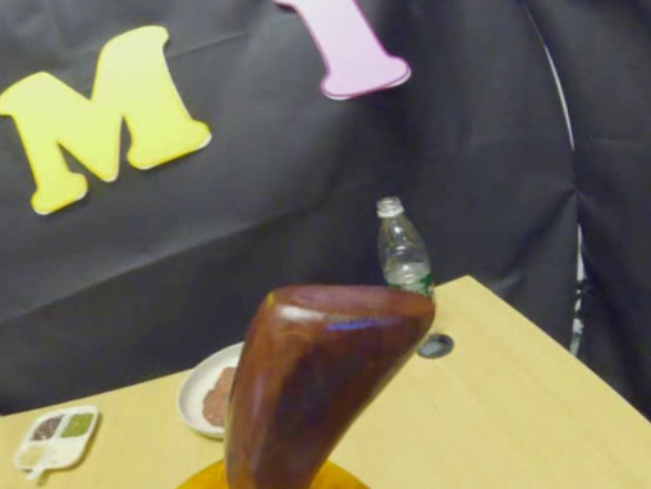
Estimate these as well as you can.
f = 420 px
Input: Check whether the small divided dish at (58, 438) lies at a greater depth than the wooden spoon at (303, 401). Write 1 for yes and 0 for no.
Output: 1
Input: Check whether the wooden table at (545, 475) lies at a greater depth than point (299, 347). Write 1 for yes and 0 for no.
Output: 1
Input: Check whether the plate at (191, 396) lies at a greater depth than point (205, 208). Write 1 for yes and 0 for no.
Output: 0
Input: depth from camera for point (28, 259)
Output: Depth: 62.3 centimetres.
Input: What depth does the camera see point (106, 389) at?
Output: Maybe 70.4 centimetres.
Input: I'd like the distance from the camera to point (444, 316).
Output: Depth: 60.2 centimetres.
